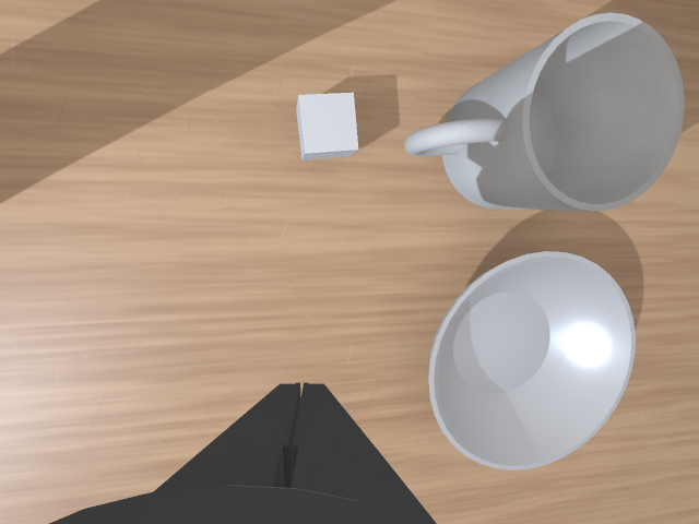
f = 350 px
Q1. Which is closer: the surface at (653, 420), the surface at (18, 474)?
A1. the surface at (18, 474)

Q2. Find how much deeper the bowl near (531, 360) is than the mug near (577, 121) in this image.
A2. approx. 41 mm

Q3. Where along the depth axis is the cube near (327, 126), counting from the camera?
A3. approx. 175 mm

